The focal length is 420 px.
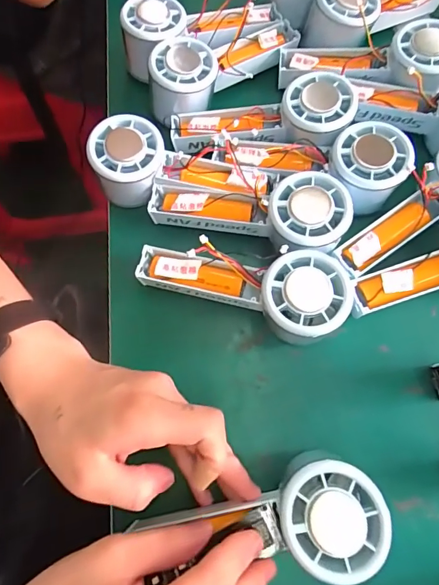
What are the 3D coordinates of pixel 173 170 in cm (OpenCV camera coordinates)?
(-3.7, -9.8, 32.3)

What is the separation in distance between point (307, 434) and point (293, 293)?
0.11 metres

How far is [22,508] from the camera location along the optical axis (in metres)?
0.35

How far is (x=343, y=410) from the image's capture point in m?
0.33

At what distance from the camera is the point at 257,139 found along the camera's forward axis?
33.6 cm

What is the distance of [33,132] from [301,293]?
569mm

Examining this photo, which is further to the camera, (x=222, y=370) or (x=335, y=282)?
(x=222, y=370)

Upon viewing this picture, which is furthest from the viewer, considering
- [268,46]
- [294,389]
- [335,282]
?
[268,46]

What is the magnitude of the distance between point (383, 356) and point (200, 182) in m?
0.19

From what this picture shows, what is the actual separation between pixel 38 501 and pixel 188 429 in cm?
19.2

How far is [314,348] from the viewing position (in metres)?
0.33

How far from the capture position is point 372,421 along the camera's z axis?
0.33m

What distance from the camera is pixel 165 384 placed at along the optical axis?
26.3 cm

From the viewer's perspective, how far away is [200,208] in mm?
322

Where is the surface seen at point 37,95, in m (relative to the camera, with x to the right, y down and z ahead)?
(-0.281, -0.304, 0.596)

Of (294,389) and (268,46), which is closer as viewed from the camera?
(294,389)

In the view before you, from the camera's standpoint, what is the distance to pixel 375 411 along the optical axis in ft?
1.07

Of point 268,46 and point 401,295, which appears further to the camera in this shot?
point 268,46

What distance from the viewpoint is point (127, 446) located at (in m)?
0.25

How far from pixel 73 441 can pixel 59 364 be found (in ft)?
0.17

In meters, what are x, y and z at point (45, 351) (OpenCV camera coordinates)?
(-0.119, 0.038, 0.289)

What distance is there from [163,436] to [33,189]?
890 millimetres

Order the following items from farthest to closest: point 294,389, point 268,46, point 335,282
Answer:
point 268,46, point 294,389, point 335,282
